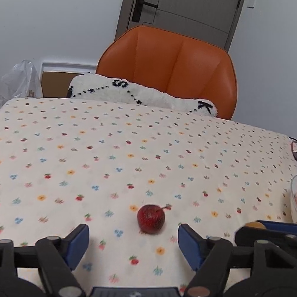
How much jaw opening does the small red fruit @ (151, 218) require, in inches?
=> ~1.0 in
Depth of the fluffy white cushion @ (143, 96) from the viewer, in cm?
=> ~64.5 cm
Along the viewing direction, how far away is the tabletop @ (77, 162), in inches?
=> ~9.7 in
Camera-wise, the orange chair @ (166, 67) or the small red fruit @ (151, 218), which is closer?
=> The small red fruit
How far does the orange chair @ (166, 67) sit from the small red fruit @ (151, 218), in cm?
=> ~67.2 cm
